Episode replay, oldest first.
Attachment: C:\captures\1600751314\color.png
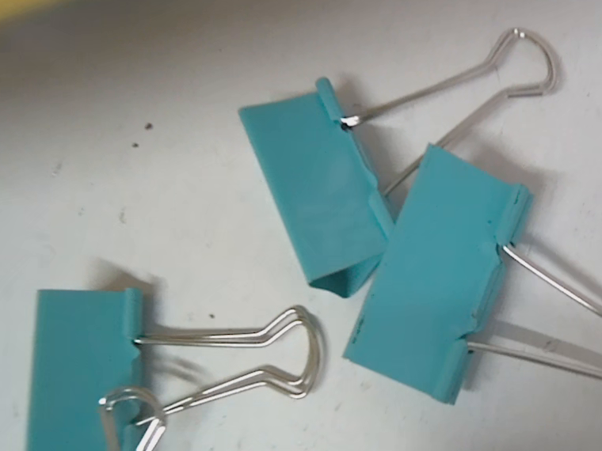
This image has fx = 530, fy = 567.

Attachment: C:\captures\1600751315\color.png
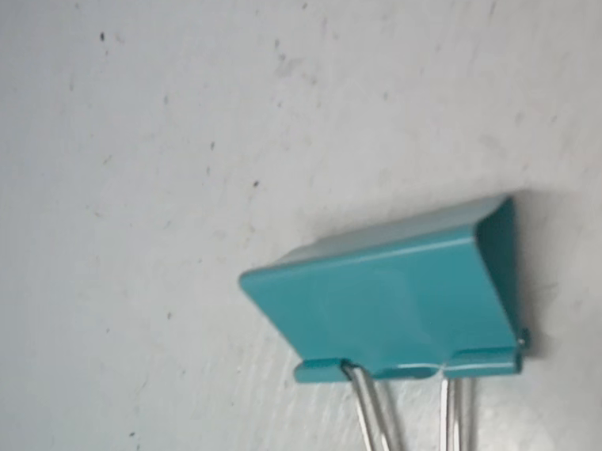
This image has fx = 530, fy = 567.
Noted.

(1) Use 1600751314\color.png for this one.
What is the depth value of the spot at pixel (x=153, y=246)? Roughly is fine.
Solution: 17 centimetres
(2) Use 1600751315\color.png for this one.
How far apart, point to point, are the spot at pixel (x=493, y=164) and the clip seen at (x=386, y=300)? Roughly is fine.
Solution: 3 centimetres
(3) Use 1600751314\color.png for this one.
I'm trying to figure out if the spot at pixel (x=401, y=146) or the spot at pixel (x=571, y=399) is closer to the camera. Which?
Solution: the spot at pixel (x=571, y=399)
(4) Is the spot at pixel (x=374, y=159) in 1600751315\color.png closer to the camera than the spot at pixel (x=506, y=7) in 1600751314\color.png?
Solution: yep
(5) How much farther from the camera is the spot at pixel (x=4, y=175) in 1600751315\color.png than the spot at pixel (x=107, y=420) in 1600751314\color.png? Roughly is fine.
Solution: 7 centimetres
